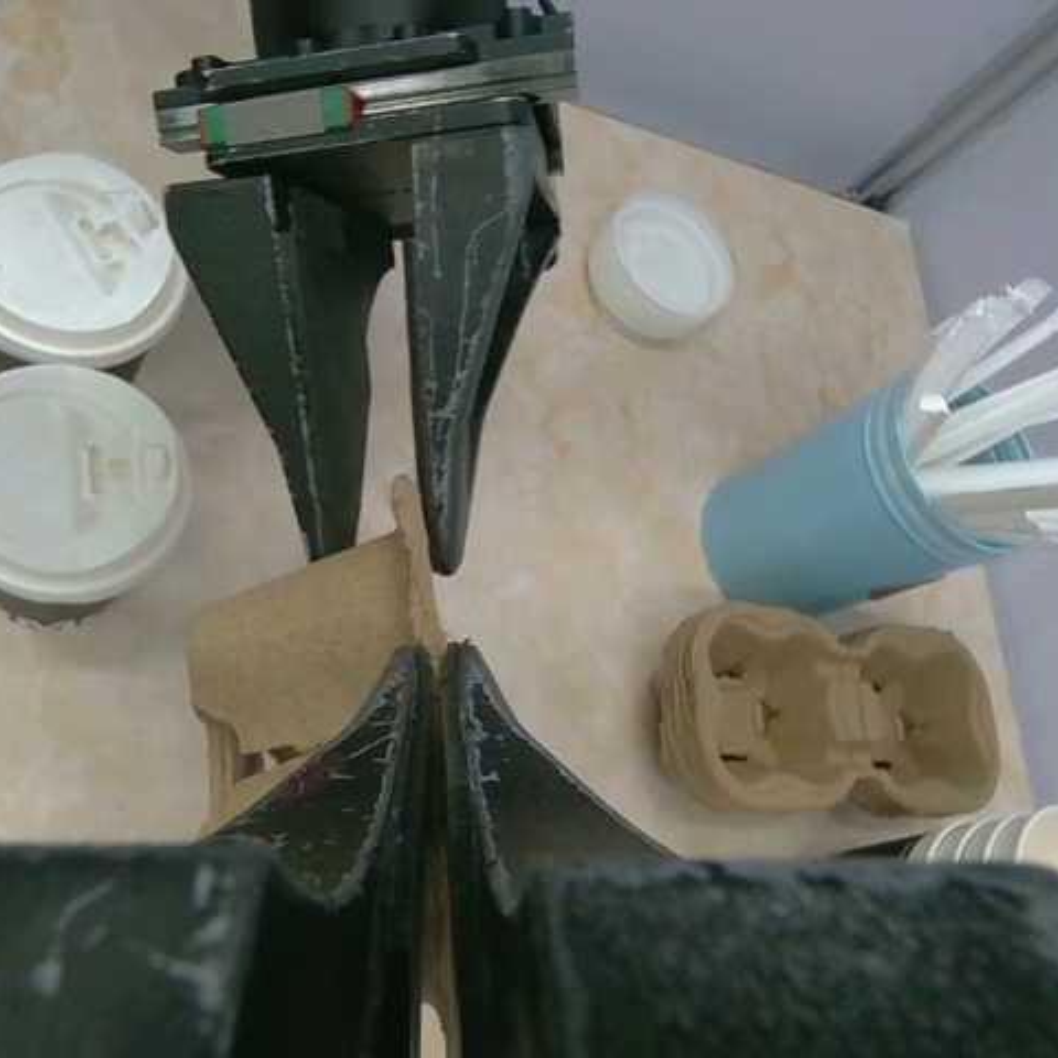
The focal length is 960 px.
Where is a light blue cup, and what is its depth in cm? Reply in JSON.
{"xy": [825, 530], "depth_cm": 51.7}
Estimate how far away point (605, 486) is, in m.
0.58
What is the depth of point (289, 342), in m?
0.18
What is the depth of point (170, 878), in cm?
3.3
